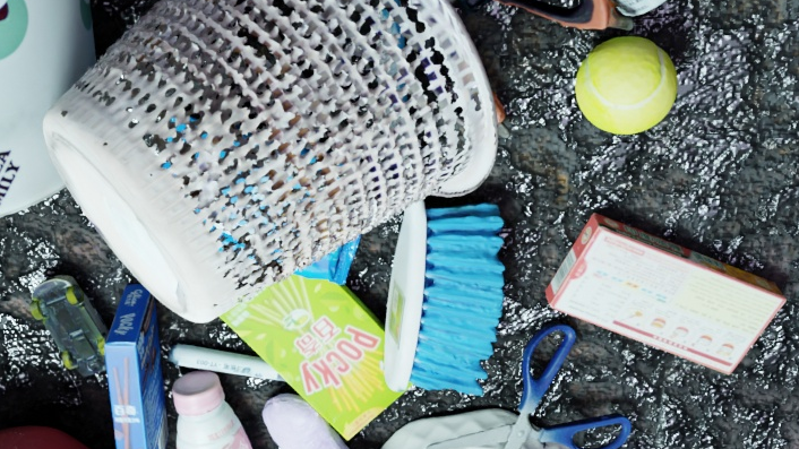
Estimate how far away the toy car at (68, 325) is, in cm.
83.5
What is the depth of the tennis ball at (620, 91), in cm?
69.5
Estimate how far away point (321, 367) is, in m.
0.805
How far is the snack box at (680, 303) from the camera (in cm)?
78.7
